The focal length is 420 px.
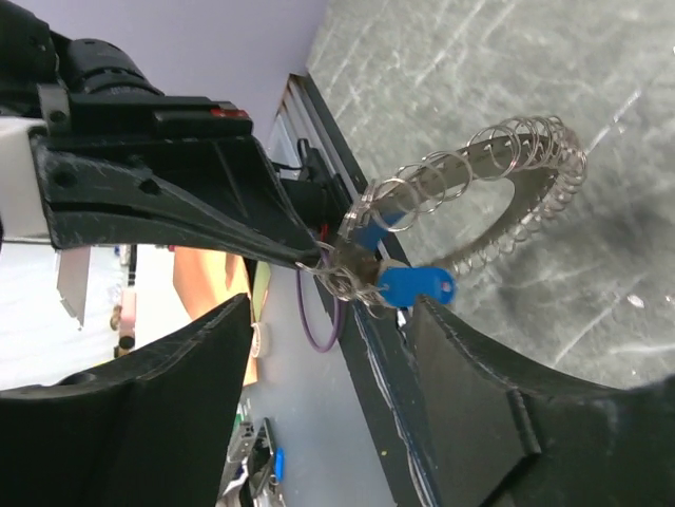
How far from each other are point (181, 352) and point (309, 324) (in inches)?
19.58

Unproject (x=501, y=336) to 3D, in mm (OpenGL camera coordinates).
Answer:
(113, -61, -299)

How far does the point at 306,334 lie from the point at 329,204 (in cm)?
18.4

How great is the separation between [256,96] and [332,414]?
539 millimetres

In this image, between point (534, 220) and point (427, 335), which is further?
point (534, 220)

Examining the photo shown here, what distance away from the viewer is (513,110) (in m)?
0.303

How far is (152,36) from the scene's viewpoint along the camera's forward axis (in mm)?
606

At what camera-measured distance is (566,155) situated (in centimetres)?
19.8

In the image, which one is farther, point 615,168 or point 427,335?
point 615,168

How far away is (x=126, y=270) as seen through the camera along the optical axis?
10.059ft

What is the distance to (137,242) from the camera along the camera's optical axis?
20.2 cm

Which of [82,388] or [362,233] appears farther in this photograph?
[362,233]

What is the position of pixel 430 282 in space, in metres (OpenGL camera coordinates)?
(0.046, -0.017, -0.225)

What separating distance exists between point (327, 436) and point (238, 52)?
1.925ft

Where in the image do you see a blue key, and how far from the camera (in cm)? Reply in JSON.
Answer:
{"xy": [416, 285], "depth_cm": 22.3}

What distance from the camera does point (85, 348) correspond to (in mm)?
2536

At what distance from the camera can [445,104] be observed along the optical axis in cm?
36.9

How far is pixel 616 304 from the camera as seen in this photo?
23.0 centimetres
